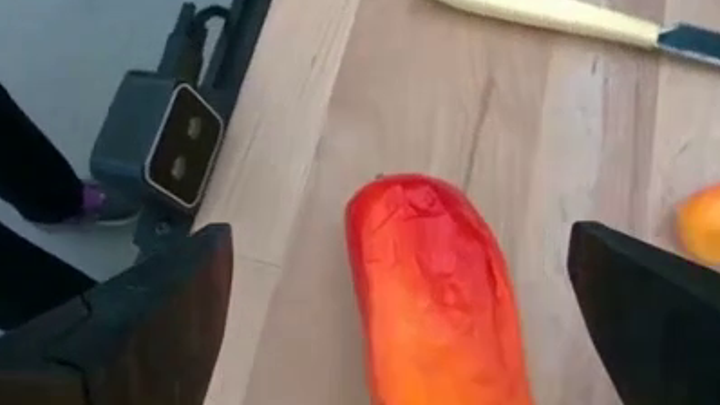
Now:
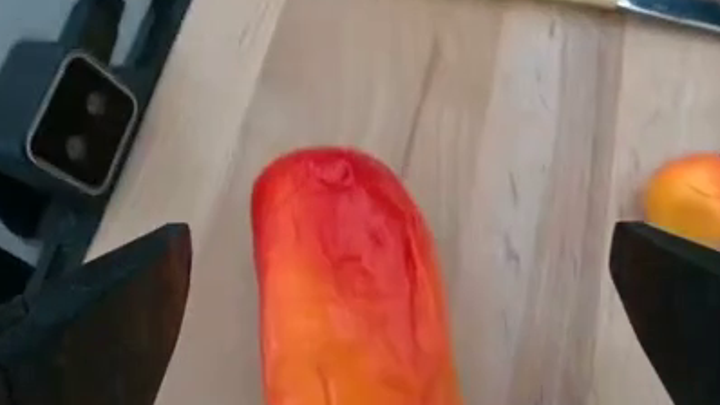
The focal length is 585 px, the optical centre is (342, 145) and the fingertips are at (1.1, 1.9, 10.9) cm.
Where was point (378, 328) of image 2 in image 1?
[467, 334]
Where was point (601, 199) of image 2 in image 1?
[639, 220]
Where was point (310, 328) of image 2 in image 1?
[410, 334]
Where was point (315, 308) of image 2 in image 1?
[414, 317]
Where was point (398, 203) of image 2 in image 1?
[478, 227]
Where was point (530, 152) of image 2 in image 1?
[578, 176]
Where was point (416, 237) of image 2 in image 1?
[495, 257]
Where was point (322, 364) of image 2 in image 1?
[422, 365]
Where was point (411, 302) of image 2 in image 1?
[494, 313]
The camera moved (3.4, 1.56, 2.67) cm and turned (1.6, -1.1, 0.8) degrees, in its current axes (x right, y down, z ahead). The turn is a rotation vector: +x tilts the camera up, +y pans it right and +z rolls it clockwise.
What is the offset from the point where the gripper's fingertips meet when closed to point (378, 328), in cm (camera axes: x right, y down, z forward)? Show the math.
Same point in image 1: (467, 334)
Lens distortion: small
Corrected for the turn = (467, 334) rotated by (-1.6, 1.1, -0.8) degrees = (483, 351)
Parallax in x = 483 - 378 = 105 px
Pixels from centre = 483 - 342 = 141 px
Depth = (focal length * move right - pixels from centre * move ahead) / parallax = (585 * 3.4 - 141 * 2.67) / 105 = (1989 - 376.47) / 105 = 1612.53 / 105 = 15.4 cm
Right of the camera = (x - centre x) * depth / focal length = (378 - 342) * 15.4 / 585 = 0.9 cm
Down from the camera = (y - centre y) * depth / focal length = (328 - 145) * 15.4 / 585 = 4.8 cm
From the fingertips = (right, down, depth) - fingertips = (0.9, 4.8, 15.4) - (1.1, 1.9, 10.9) = (-0.2, 2.9, 4.5) cm
If I closed now, would that point be between the fingertips? no
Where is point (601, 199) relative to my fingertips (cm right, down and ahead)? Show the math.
Same point in image 1: (639, 220)
Lens distortion: small
Corrected for the turn = (639, 220) rotated by (-1.6, 1.1, -0.8) degrees = (656, 233)
Parallax in x = 656 - 601 = 55 px
Pixels from centre = 656 - 342 = 314 px
Depth = (focal length * move right - pixels from centre * move ahead) / parallax = (585 * 3.4 - 314 * 2.67) / 55 = (1989 - 838.38) / 55 = 1150.62 / 55 = 20.9 cm
Right of the camera = (x - centre x) * depth / focal length = (601 - 342) * 20.9 / 585 = 9.3 cm
Down from the camera = (y - centre y) * depth / focal length = (199 - 145) * 20.9 / 585 = 1.9 cm
From the fingertips = (right, down, depth) - fingertips = (9.3, 1.9, 20.9) - (1.1, 1.9, 10.9) = (8.2, 0.0, 10.0) cm
If I closed now, would that point be between the fingertips? no
